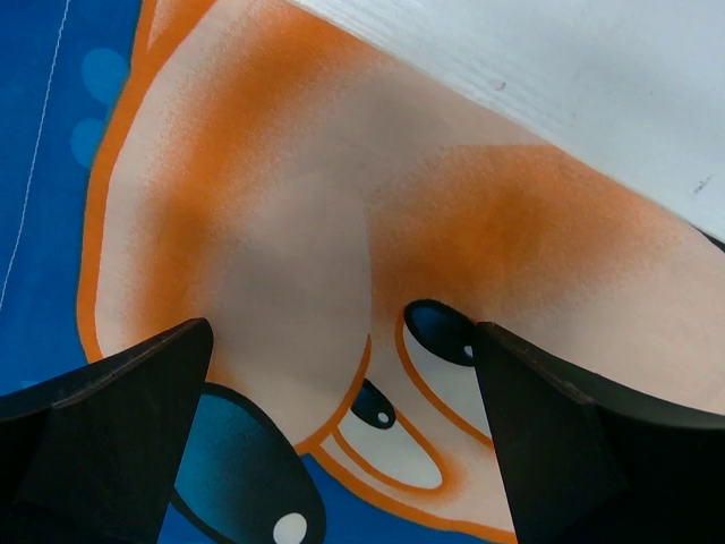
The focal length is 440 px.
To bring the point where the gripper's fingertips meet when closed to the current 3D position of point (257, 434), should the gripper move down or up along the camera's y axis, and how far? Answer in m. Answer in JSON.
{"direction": "down", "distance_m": 0.042}

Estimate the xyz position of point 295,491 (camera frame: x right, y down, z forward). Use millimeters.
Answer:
(-25, 83, 173)

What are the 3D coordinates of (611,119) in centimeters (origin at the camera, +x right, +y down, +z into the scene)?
(7.4, -4.7, 12.8)

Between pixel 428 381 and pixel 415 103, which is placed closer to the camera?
pixel 415 103

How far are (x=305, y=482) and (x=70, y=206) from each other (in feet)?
0.42

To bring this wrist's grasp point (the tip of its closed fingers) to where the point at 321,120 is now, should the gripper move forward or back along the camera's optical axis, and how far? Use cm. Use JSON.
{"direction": "back", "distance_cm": 1.8}

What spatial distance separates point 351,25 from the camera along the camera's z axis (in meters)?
0.12

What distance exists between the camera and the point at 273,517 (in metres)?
0.18

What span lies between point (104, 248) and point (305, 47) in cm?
9.2

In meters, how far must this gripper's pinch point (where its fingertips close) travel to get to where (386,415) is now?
0.04

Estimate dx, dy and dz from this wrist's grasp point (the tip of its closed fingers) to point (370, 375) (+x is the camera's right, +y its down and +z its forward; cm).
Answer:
(1.0, 1.7, 0.7)

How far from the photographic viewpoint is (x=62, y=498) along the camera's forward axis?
7.6cm

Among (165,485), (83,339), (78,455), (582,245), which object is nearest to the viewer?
(78,455)

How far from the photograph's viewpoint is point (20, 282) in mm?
154

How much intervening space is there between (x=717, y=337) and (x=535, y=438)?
0.312ft

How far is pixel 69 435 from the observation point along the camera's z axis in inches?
3.06

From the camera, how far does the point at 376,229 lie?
14.0cm

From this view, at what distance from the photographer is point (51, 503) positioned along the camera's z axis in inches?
2.89

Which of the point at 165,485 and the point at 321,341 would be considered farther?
the point at 321,341

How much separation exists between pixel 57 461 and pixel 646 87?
166mm

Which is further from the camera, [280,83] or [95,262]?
[95,262]

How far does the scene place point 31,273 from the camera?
0.499 ft

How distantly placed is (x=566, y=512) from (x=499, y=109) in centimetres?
10.4

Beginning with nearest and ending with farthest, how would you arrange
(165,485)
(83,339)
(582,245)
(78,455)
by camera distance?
(78,455) → (165,485) → (582,245) → (83,339)

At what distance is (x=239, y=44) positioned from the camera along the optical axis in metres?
0.13

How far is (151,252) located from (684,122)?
0.17 metres

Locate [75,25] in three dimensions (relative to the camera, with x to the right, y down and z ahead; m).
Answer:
(-0.082, -0.073, 0.126)
